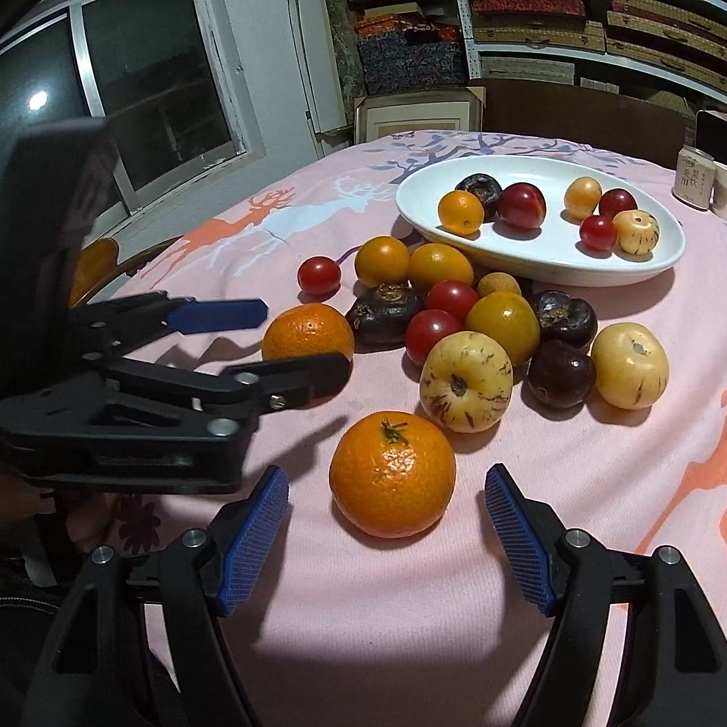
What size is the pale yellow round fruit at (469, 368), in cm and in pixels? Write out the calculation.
Real size: about 3.9 cm
Edge pixels: (454, 430), (479, 333)
Apparent size = sqrt((479 - 454)^2 + (430 - 333)^2) = 100 px
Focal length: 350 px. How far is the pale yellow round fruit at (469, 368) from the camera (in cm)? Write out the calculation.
Depth = focal length * real size / apparent size = 350 * 3.9 / 100 = 13.7 cm
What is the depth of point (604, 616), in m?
0.046
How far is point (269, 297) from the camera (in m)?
0.246
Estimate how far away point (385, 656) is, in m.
0.087
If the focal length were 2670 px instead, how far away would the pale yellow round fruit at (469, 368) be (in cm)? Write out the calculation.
Depth = focal length * real size / apparent size = 2670 * 3.9 / 100 = 104.1 cm
